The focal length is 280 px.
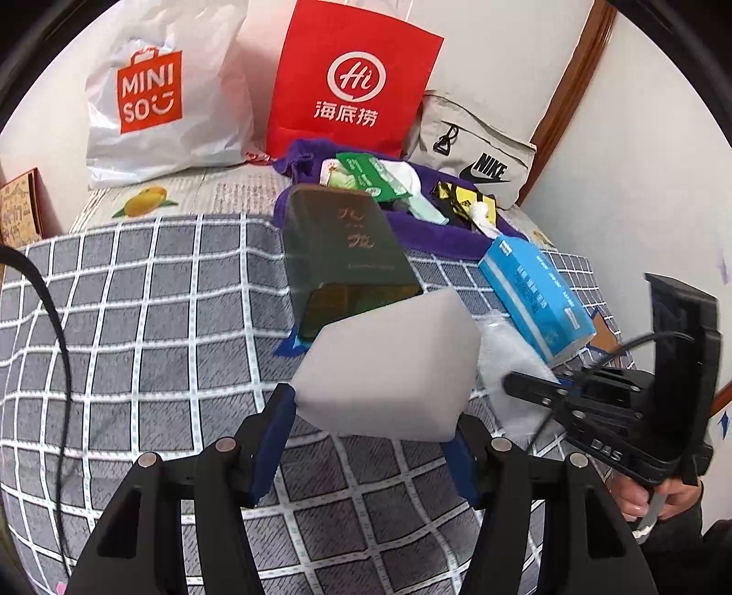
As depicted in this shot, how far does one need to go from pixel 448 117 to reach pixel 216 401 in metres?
0.54

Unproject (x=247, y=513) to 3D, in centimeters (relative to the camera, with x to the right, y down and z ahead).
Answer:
(-6.2, 10.7, 11.7)

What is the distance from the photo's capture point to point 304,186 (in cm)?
21.7

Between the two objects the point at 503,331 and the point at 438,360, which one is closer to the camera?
the point at 438,360

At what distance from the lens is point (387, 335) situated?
3.98 inches

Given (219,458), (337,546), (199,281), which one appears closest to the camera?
(219,458)

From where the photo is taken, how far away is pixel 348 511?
133 mm

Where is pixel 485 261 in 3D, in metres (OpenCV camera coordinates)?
(0.158, -0.072, 0.326)

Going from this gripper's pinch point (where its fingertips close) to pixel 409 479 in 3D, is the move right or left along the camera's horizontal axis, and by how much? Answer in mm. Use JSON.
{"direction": "right", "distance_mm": 31}

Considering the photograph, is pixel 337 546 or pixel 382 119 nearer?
pixel 337 546

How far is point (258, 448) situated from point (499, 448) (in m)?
0.07

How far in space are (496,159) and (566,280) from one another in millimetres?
274

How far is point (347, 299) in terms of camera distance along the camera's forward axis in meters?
0.17

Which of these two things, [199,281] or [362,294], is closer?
[362,294]

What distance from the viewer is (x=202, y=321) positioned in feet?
0.59

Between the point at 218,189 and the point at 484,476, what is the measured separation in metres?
0.37

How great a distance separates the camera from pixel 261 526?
0.377ft

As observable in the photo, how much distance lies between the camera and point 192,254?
0.20 meters

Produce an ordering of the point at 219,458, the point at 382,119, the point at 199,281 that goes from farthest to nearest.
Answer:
the point at 382,119 → the point at 199,281 → the point at 219,458

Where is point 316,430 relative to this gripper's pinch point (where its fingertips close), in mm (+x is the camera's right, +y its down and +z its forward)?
(-27, 33, 29)

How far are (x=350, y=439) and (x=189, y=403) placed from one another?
10.4 centimetres

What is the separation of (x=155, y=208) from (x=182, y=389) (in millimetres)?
225

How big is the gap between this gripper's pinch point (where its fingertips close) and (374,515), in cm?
8.1

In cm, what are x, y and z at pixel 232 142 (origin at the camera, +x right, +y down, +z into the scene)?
(-17.2, -23.4, 29.2)

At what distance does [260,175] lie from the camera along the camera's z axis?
0.33m

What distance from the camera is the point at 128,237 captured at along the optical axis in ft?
0.60

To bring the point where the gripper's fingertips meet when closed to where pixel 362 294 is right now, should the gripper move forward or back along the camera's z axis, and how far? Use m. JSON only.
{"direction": "forward", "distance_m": 0.043}
